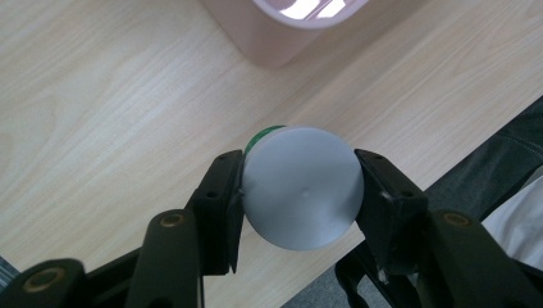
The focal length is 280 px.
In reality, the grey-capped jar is 4 cm wide.
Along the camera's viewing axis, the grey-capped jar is 9 cm out.
